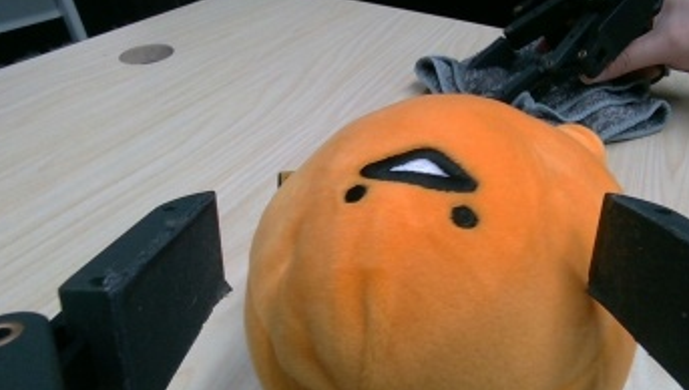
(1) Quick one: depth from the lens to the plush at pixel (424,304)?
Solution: 0.071 meters or so.
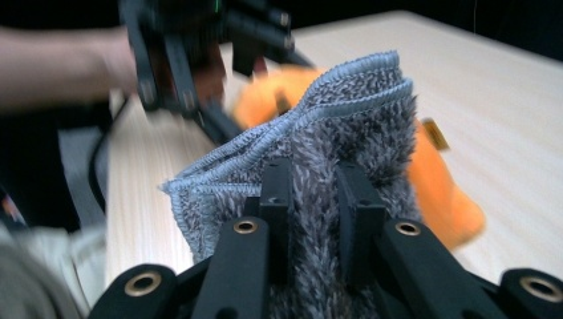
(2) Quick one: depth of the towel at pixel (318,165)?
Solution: 0.092 meters or so.
